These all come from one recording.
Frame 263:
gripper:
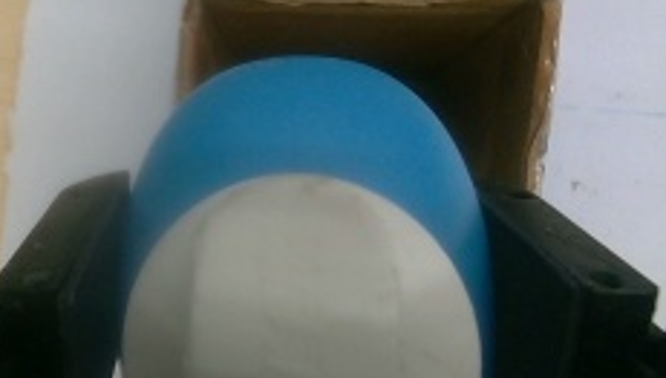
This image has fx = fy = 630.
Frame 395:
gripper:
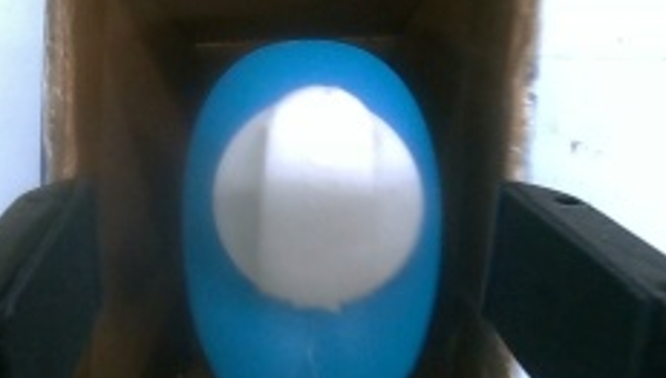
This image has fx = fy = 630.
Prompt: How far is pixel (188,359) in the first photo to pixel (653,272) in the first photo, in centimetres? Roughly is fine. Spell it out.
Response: thirty-three centimetres

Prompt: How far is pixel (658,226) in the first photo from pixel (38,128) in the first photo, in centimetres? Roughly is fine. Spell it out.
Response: thirty-three centimetres

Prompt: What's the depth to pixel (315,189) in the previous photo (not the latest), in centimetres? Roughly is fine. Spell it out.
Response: eight centimetres

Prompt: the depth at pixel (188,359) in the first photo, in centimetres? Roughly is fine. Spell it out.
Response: seven centimetres

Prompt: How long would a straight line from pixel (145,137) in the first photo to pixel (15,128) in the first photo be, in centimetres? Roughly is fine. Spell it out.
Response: eight centimetres

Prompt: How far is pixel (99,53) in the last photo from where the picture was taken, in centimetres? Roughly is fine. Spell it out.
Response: fourteen centimetres

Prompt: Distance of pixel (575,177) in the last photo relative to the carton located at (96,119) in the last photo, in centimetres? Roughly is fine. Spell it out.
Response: twenty-three centimetres

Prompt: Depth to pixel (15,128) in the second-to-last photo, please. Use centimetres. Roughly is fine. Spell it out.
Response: thirty-three centimetres

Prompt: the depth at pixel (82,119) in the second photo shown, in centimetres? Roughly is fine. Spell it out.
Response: thirteen centimetres

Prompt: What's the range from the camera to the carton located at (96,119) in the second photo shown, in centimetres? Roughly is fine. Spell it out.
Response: fourteen centimetres

